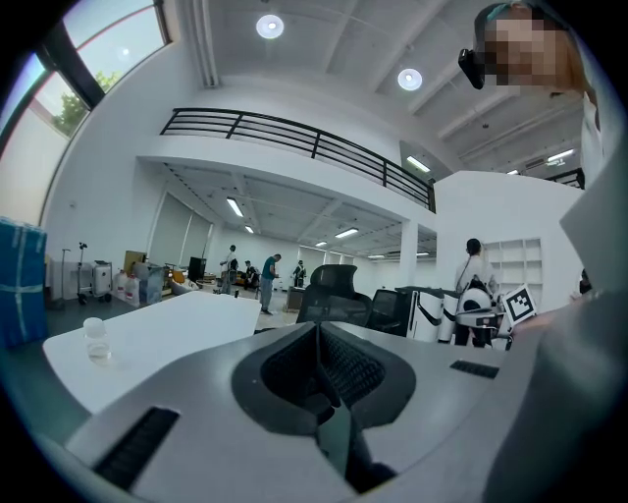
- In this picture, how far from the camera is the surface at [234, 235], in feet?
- about 17.5 feet
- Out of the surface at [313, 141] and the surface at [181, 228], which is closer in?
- the surface at [313, 141]
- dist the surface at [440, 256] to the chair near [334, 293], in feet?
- about 10.8 feet
